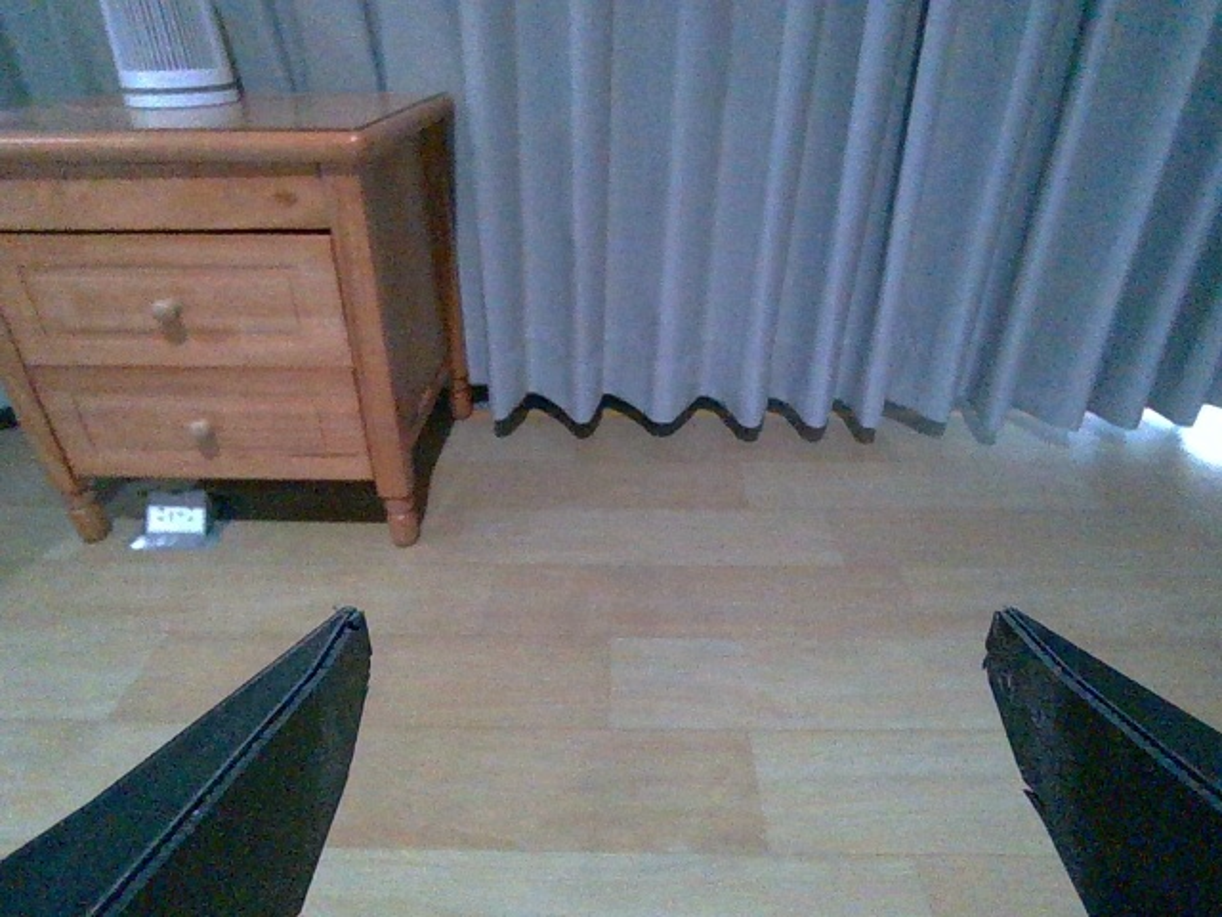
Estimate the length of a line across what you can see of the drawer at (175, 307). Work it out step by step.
True span: about 14.2 cm
Endpoints: (175, 235), (175, 363)
Apparent span = 363 - 235 = 128 px
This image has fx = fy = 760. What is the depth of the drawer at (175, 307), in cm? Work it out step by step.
Depth = focal length * true span / apparent span = 760 * 14.2 / 128 = 84.3 cm
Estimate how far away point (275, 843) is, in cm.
7.9
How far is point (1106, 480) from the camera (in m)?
1.143
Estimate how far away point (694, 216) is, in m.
0.979
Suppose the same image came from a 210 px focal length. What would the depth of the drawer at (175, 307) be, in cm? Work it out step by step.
Depth = focal length * true span / apparent span = 210 * 14.2 / 128 = 23.3 cm
